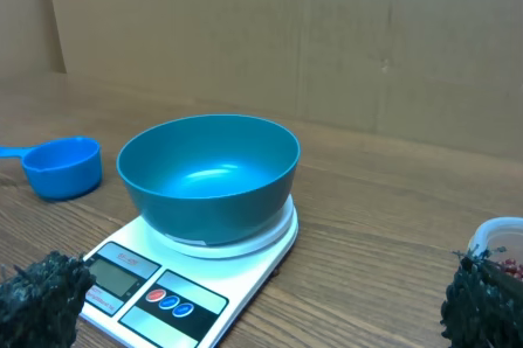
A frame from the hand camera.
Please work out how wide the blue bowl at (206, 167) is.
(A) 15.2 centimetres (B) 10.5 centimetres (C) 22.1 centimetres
A
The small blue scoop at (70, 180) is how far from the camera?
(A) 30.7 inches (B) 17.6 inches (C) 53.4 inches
B
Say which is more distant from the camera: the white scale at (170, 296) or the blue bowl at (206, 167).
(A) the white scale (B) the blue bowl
B
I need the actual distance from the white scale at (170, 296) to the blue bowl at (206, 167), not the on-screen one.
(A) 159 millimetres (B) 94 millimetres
A
